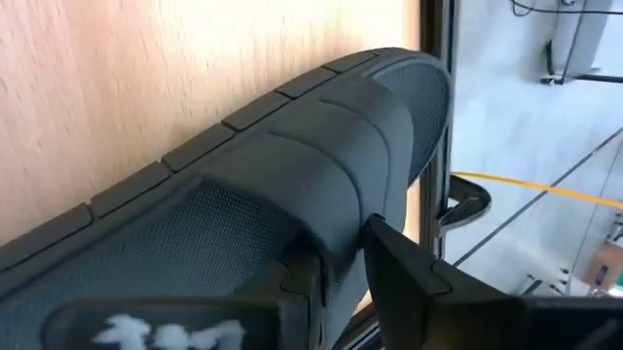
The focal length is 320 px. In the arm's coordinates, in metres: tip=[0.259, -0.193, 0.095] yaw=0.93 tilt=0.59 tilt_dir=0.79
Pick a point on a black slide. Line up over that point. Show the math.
Black slide: pixel (237, 218)
Where the gripper would land: (342, 230)
Gap right in the image ≈ -0.030 m
Gap up in the image ≈ 0.005 m
Image right, in the arm's axes = (cos(yaw), sin(yaw)) = (cos(0.93), sin(0.93)) = (0.598, 0.802)
Image up, in the arm's axes = (-sin(yaw), cos(yaw)) = (-0.802, 0.598)
Move = gap right * image right + gap up * image up = -0.030 * (0.598, 0.802) + 0.005 * (-0.802, 0.598) = (-0.022, -0.021) m
Goal = tip + move = (0.259, -0.193) + (-0.022, -0.021) = (0.237, -0.214) m
Length of the move = sqrt((-0.022)^2 + (-0.021)^2) = 0.030 m
Lined up already (within 0.02 m)? 0.030 >= 0.02, so no
